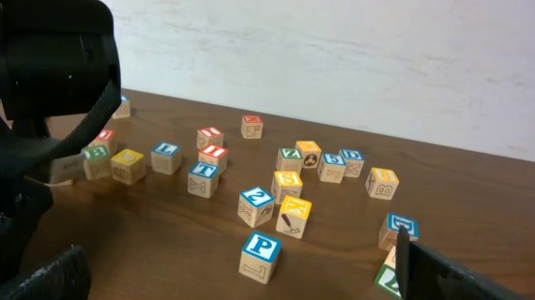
Is the cube at (264, 245) right of the gripper or left of it?
a: right b: left
=> a
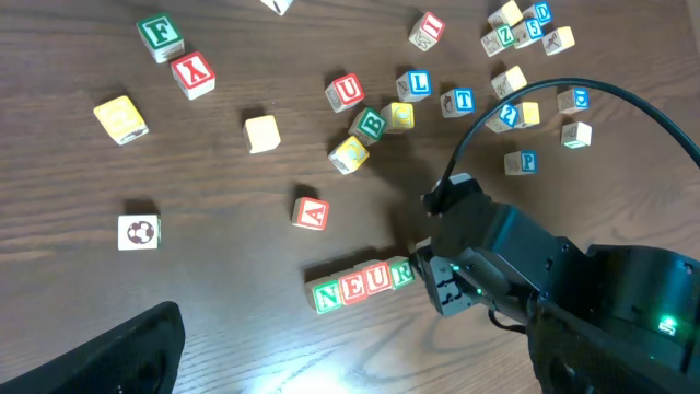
Is the red-lettered cube at (310, 217) right of the gripper or left of it?
a: left b: right
=> a
